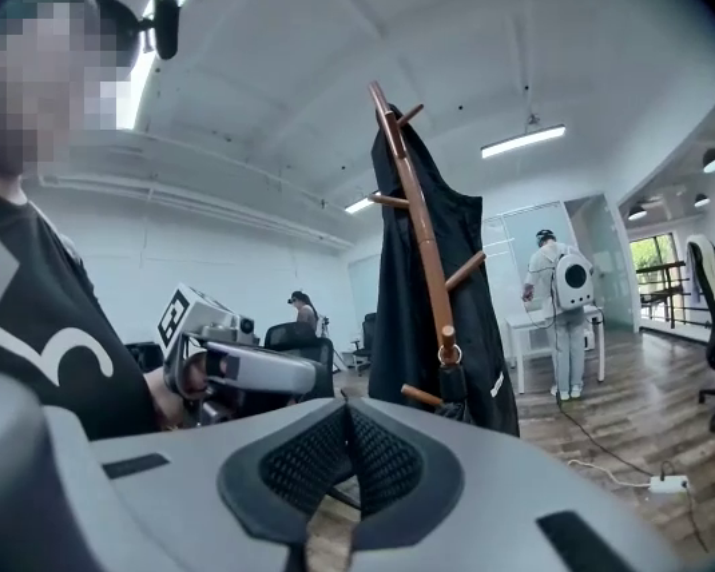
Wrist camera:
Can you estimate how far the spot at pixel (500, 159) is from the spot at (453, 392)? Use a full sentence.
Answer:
From the spot at (453, 392) to the spot at pixel (500, 159) it is 448 cm.
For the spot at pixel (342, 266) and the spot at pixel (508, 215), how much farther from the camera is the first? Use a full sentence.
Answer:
The range offset of the spot at pixel (342, 266) beyond the spot at pixel (508, 215) is 166 cm.
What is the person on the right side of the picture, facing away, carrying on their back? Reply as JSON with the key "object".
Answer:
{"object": "white backpack"}
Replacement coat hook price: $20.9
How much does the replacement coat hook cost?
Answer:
$20.9
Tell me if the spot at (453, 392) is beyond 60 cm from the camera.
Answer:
No
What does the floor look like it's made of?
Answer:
Wood or wood-look planks
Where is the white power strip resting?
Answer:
The white power strip is on the floor.
